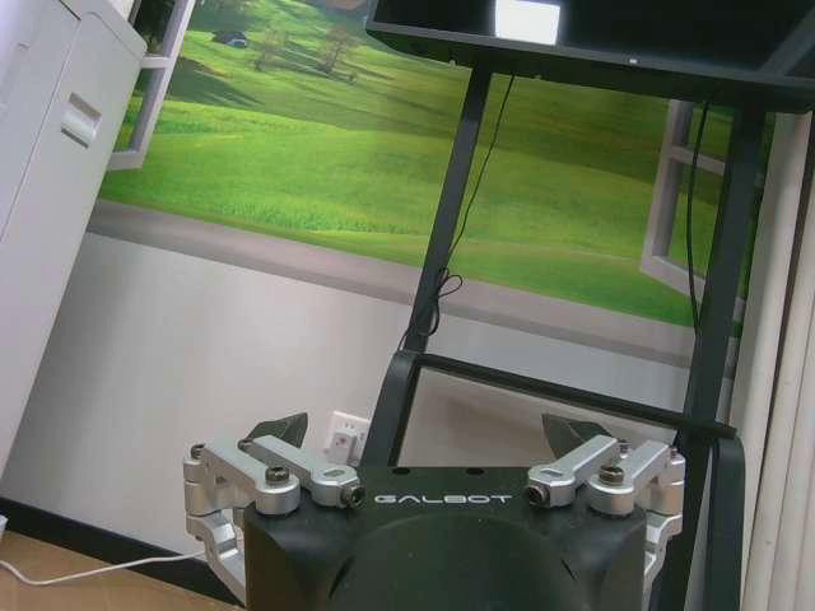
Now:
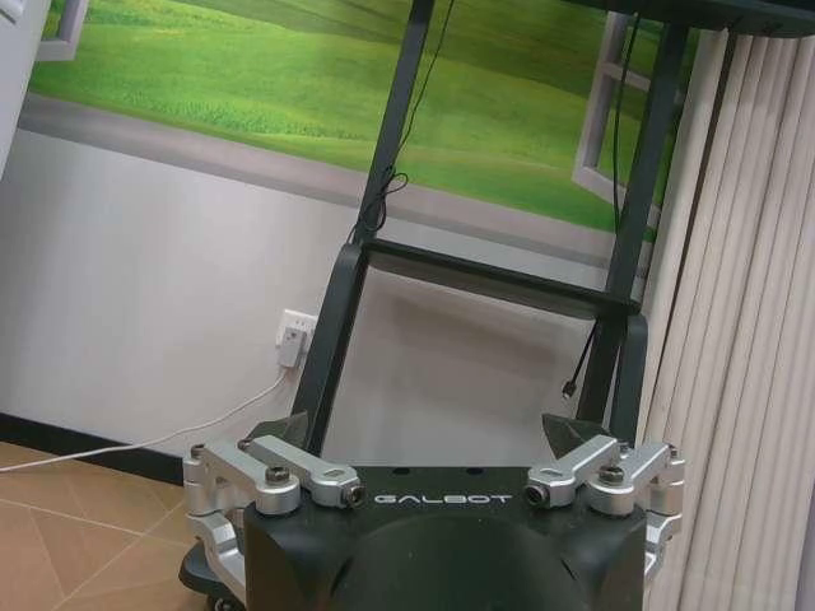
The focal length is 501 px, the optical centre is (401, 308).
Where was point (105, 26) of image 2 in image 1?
[170, 135]
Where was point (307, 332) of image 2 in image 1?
[357, 437]
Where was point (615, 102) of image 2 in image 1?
[686, 187]
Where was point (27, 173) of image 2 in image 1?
[93, 274]
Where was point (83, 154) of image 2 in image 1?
[143, 255]
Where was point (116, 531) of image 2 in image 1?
out of view
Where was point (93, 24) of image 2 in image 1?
[161, 134]
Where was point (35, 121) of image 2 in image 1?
[102, 225]
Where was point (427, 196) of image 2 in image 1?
[483, 291]
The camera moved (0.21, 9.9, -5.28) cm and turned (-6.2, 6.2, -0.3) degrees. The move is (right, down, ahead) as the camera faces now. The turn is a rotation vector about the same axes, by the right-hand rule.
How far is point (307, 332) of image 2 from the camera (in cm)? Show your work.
Match in image 1: (357, 437)
Lens distortion: small
With the camera's turn undone = (357, 437) rotated by (6.2, -6.2, 0.3) degrees = (303, 382)
Parallax in y = 382 - 332 = 50 px
Pixels from centre = 382 - 308 = 74 px
Depth = (focal length × move down - pixels from centre × move ahead) / parallax = (501 × 9.9 - 74 × (-5.28)) / 50 = (4959.9 - (-390.72)) / 50 = 5350.62 / 50 = 107.0 cm
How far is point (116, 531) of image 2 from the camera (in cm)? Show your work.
Match in image 1: out of view, so can't triangulate
Estimated depth ≈ 83.9 cm
